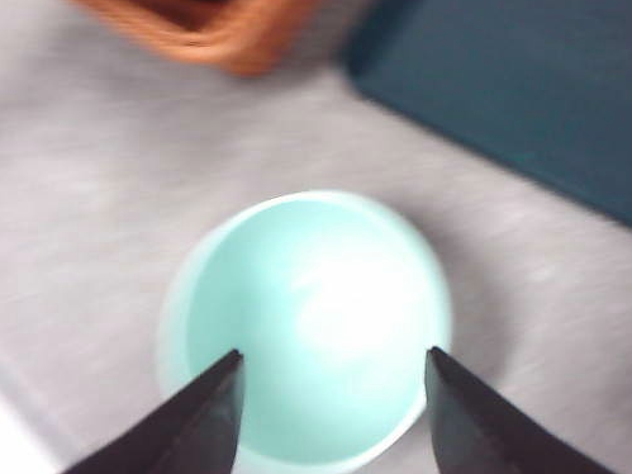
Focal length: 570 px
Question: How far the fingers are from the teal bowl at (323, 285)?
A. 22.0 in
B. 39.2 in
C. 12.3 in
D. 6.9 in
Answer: D

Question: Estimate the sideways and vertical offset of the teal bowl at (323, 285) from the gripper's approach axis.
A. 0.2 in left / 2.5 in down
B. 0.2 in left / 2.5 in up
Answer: A

